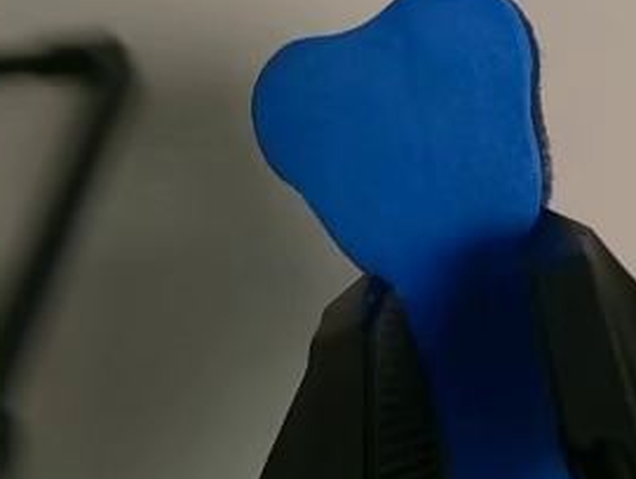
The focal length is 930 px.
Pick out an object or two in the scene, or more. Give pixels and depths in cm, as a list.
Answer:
- eraser (423, 200): 12.1 cm

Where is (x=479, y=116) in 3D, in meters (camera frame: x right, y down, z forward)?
(0.021, -0.016, 0.116)

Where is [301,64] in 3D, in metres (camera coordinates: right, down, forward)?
(-0.002, -0.023, 0.120)

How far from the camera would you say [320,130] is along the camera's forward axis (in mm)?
121

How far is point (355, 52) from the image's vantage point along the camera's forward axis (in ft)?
0.386

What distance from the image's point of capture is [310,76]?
11.9 cm

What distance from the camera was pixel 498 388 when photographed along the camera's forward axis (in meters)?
0.131

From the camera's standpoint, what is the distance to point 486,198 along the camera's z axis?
11.9 centimetres

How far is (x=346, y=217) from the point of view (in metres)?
0.124

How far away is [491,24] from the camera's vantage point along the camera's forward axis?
11.4cm

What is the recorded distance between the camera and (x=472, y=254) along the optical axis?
12.2cm
